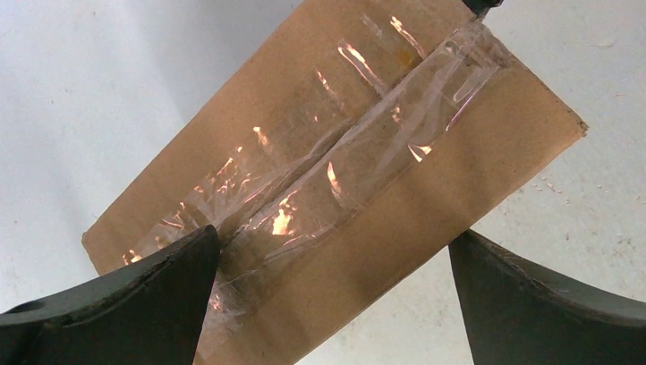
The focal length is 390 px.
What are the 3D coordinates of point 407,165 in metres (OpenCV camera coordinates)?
(0.029, -0.006, 0.128)

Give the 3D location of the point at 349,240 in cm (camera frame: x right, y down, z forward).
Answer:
(1.0, 2.0, 13.6)

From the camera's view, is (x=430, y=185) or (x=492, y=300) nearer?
(x=492, y=300)

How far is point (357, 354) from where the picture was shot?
0.25 meters

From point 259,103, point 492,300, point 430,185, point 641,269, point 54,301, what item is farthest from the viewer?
point 641,269

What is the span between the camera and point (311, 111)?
14.0cm

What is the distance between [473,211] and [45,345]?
0.347 ft

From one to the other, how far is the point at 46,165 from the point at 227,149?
291 mm

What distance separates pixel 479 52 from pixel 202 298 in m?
0.12

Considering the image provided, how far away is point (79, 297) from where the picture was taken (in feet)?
0.28

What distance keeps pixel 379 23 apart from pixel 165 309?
4.21 inches

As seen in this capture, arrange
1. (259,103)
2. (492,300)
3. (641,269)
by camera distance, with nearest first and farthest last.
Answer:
(492,300)
(259,103)
(641,269)

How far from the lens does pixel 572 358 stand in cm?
7.0

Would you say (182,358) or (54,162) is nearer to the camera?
(182,358)

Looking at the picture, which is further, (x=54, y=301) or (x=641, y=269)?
(x=641, y=269)

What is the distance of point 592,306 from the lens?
72 millimetres

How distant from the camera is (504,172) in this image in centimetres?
11.2

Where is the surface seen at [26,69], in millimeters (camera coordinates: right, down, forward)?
(-271, -104, 364)

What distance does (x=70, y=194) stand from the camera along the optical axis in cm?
34.1

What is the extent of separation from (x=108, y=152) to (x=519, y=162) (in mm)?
320

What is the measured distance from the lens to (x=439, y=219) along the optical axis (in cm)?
12.7

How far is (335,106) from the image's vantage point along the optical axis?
135mm

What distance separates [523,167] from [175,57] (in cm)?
27.7
